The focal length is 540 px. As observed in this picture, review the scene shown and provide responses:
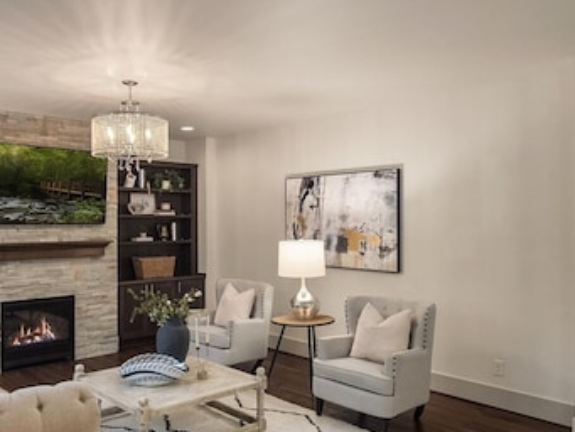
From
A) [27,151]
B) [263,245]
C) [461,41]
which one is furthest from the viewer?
[263,245]

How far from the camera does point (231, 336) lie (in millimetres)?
4890

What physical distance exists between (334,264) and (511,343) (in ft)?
6.08

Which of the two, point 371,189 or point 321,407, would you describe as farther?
point 371,189

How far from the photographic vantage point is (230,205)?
270 inches

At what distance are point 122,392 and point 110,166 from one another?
3373mm

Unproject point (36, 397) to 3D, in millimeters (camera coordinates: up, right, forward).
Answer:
(-691, -958, 1951)

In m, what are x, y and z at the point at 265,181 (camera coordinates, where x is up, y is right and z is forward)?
(0.39, -0.27, 6.39)

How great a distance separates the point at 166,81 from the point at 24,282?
262cm

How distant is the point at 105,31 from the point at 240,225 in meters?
3.78

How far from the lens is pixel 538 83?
168 inches

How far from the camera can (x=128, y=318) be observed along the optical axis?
611 cm

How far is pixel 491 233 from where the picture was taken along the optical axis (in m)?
4.51

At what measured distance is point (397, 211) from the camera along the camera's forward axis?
510 centimetres

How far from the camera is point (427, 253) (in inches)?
194

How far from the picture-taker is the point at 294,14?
2.99m

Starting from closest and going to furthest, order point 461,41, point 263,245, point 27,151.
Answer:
point 461,41 < point 27,151 < point 263,245

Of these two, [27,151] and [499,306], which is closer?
[499,306]

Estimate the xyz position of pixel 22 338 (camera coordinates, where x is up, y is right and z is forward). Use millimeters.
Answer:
(-1238, -2684, 5216)

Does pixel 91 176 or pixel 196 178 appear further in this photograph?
pixel 196 178

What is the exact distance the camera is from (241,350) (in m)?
4.95

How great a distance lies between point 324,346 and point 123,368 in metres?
1.50

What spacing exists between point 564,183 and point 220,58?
2.61 metres
